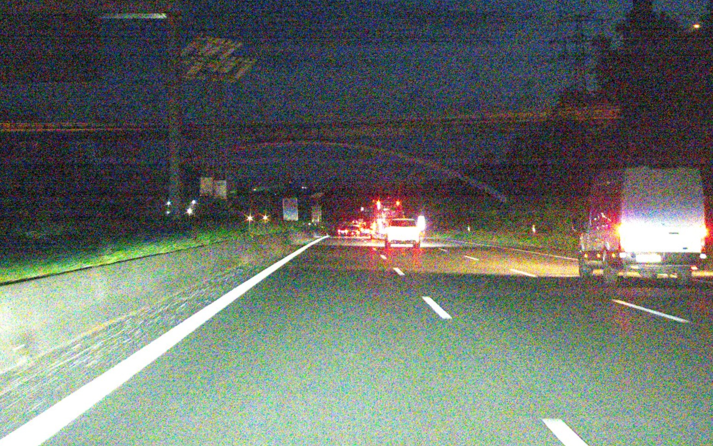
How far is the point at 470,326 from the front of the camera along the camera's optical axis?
69.0ft

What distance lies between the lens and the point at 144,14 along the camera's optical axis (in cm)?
4249

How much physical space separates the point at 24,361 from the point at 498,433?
234 inches

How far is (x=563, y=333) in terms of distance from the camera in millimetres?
19910

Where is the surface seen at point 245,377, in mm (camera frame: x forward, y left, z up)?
(14409, 1023, -1418)

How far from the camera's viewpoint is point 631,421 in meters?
11.5

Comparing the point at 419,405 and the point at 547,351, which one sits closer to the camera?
the point at 419,405

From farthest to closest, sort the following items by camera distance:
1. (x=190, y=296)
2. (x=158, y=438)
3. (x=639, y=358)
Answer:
(x=190, y=296) → (x=639, y=358) → (x=158, y=438)

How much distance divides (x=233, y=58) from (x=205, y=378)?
38308mm

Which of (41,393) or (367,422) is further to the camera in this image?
(41,393)

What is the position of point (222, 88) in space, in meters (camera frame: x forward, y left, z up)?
(50.84, 4.38, 4.35)

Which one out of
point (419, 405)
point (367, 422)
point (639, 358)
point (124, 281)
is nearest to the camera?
point (367, 422)

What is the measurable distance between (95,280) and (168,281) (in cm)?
744

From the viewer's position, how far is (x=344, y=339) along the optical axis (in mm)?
18812

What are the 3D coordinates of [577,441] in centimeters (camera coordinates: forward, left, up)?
(1052, -149, -147)

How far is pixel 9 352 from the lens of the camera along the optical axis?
584 inches

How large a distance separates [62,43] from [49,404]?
32.2 metres

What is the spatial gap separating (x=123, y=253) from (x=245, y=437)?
1263 centimetres

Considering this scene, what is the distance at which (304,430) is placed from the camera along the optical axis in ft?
36.2

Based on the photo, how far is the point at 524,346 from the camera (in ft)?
59.5

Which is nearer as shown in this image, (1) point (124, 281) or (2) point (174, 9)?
(1) point (124, 281)

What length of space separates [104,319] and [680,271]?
1704cm

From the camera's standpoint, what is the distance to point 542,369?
50.4ft
